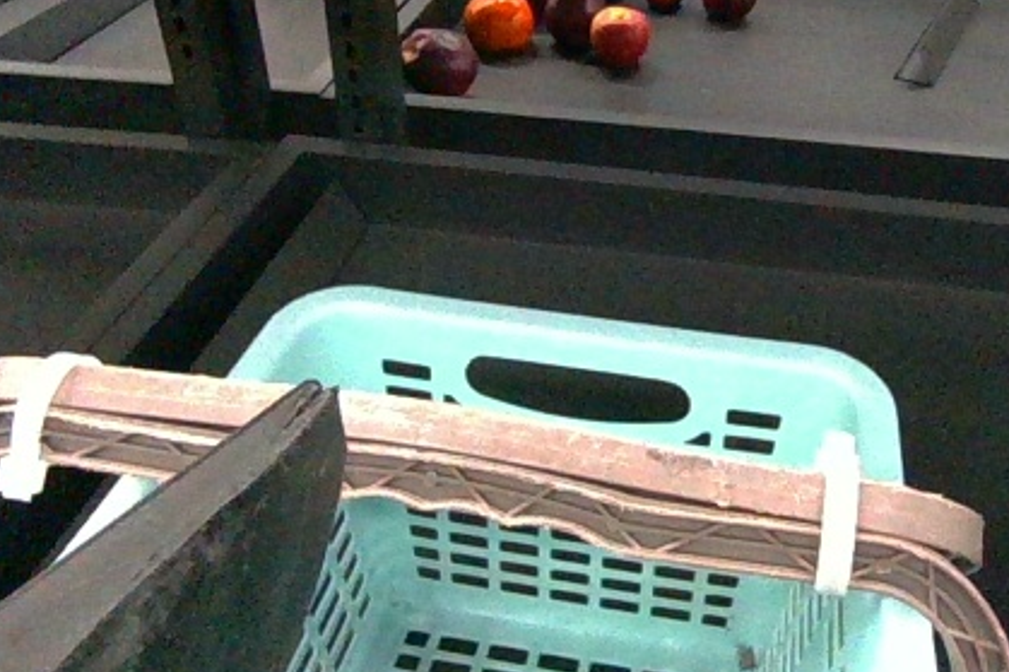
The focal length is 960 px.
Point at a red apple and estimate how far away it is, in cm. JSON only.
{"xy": [620, 30], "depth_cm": 118.4}
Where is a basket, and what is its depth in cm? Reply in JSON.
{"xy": [468, 651], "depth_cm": 51.3}
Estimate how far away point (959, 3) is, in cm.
140.0
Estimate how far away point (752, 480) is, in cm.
24.0
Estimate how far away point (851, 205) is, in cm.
80.4
